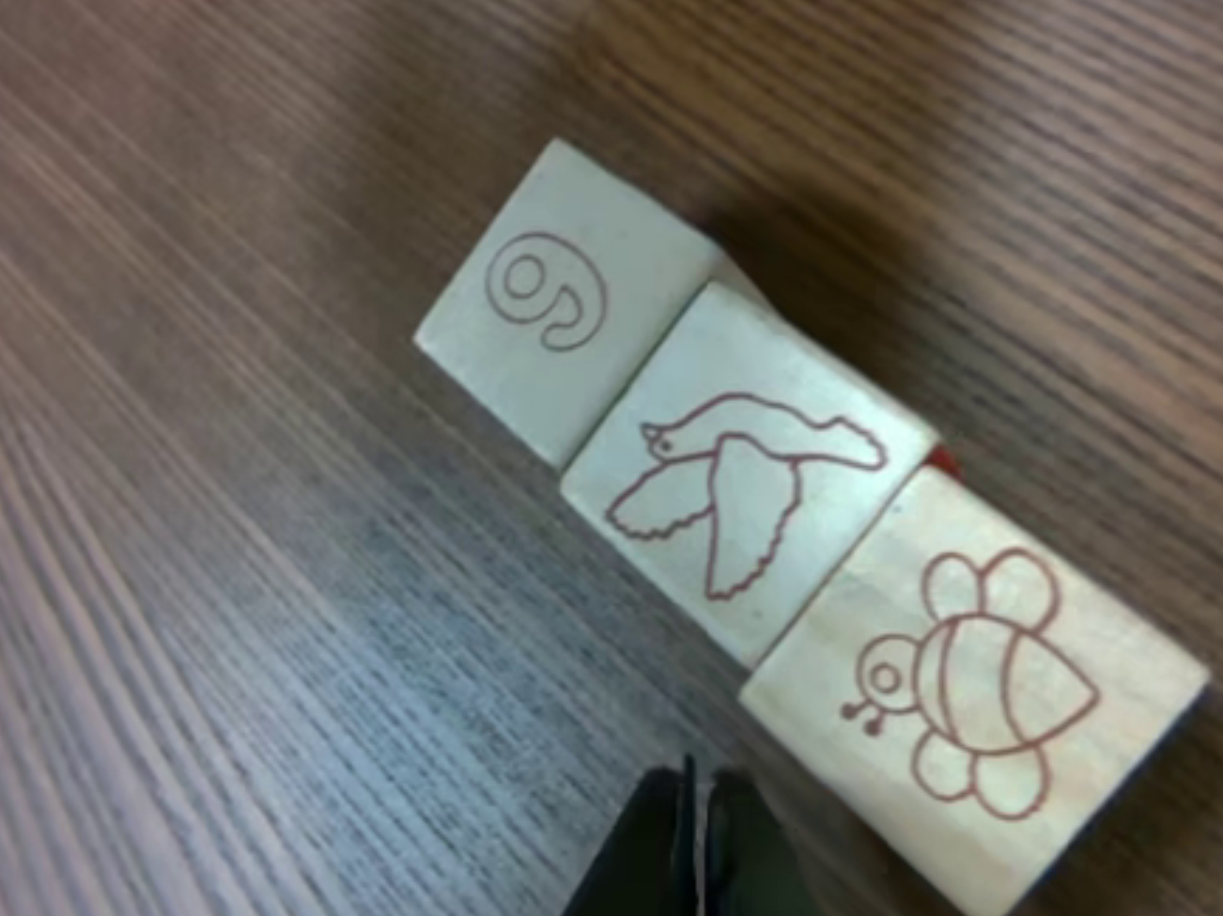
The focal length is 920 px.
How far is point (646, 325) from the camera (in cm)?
9.8
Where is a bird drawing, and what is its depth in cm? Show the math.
Location: (722, 480)
Opposite edges: (684, 414), (785, 528)
Span in pixels = √((785 − 684)² + (528 − 414)²) = 152 px
Real span ≈ 1.6 cm
Distance = focal length × real span / span in pixels = 920 × 1.6 / 152 = 9.7 cm
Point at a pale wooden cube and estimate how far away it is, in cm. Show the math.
Location: (967, 689)
Opposite edges: (834, 572), (1100, 803)
Span in pixels = √((1100 − 834)² + (803 − 572)²) = 352 px
Real span ≈ 3.0 cm
Distance = focal length × real span / span in pixels = 920 × 3.0 / 352 = 7.8 cm
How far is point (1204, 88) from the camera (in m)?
0.110
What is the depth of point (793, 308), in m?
0.125
